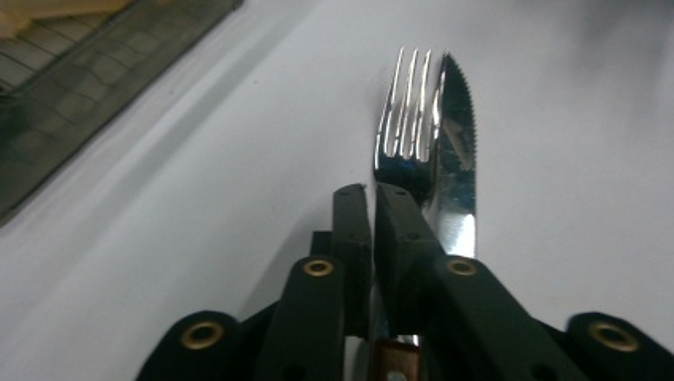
> What's the depth to the fork at [406, 130]?
a) 133.9 centimeters b) 63.0 centimeters c) 13.9 centimeters d) 29.6 centimeters
c
> I'm wondering how far pixel [115, 132] is from pixel [579, 48].
a) 39.2 centimeters b) 72.1 centimeters c) 21.3 centimeters d) 11.6 centimeters
c
> How far does pixel [644, 269] lie from the point of view of this shot?
a) 11.8 centimeters b) 7.2 centimeters
a
> Of pixel [434, 172] and pixel [65, 27], which has the smaller depth?
a) pixel [65, 27] b) pixel [434, 172]
b
